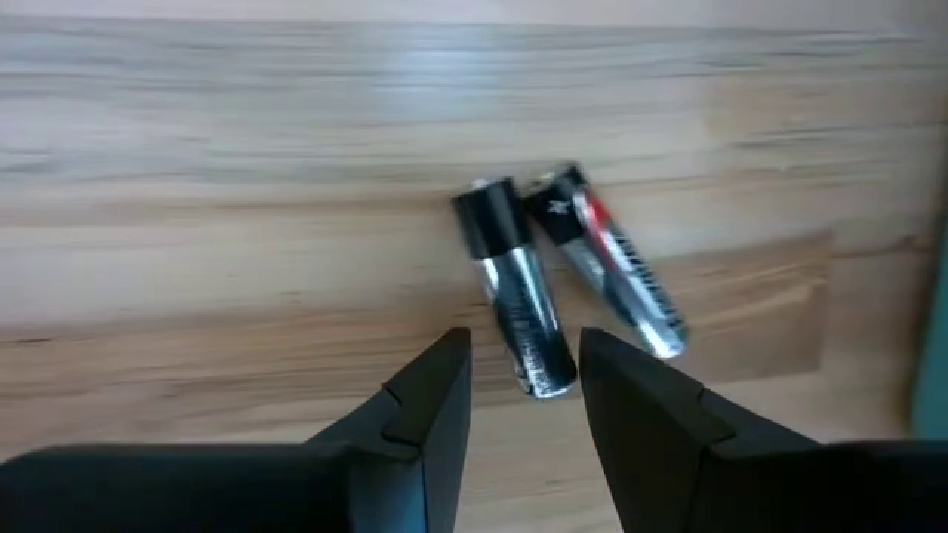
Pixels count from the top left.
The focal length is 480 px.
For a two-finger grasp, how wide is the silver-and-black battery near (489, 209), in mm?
13 mm.
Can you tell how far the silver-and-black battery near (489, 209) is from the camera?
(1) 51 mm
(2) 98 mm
2
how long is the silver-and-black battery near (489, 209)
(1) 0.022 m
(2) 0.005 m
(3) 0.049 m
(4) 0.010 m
3
